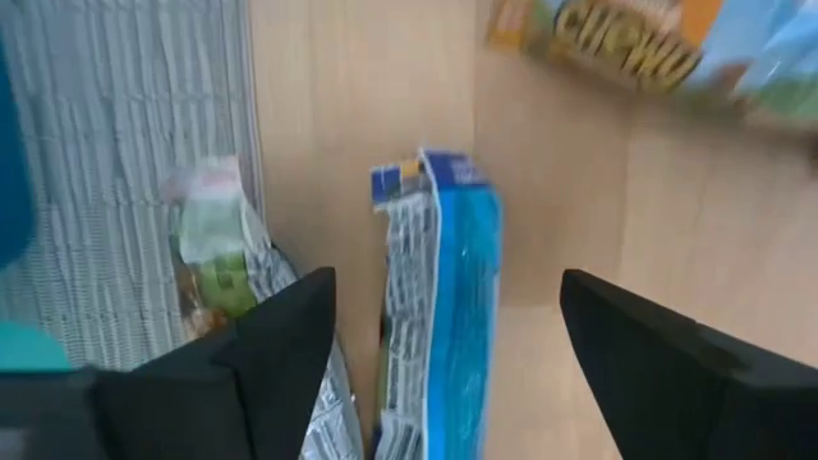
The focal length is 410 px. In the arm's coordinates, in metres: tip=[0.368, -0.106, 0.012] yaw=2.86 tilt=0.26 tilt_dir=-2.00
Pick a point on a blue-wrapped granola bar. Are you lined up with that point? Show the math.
Blue-wrapped granola bar: pixel (441, 294)
Where the gripper would land: (447, 297)
Gap right in the image: about -0.003 m
Gap up in the image: about 0.002 m
Image right, in the arm's axes = (cos(yaw), sin(yaw)) = (cos(2.86), sin(2.86)) = (-0.961, 0.278)
Image up, in the arm's axes = (-sin(yaw), cos(yaw)) = (-0.278, -0.961)
Move = gap right * image right + gap up * image up = -0.003 * (-0.961, 0.278) + 0.002 * (-0.278, -0.961) = (0.002, -0.003) m
New position = tip + move = (0.368, -0.106) + (0.002, -0.003) = (0.370, -0.109) m
Length of the move = sqrt(0.002^2 + (-0.003)^2) = 0.004 m
Lined up (within 0.02 m)? 0.004 < 0.02, so yes
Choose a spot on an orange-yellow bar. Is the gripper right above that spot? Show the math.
Orange-yellow bar: pixel (626, 40)
Where the gripper would land: (447, 297)
Gap right in the image: about 0.041 m
Gap up in the image: about 0.064 m
Image right, in the arm's axes = (cos(yaw), sin(yaw)) = (cos(2.86), sin(2.86)) = (-0.961, 0.278)
Image up, in the arm's axes = (-sin(yaw), cos(yaw)) = (-0.278, -0.961)
Move = gap right * image right + gap up * image up = 0.041 * (-0.961, 0.278) + 0.064 * (-0.278, -0.961) = (-0.057, -0.050) m
New position = tip + move = (0.368, -0.106) + (-0.057, -0.050) = (0.311, -0.156) m
Length of the move = sqrt((-0.057)^2 + (-0.050)^2) = 0.076 m
Lined up (within 0.02 m)? 0.076 >= 0.02, so no
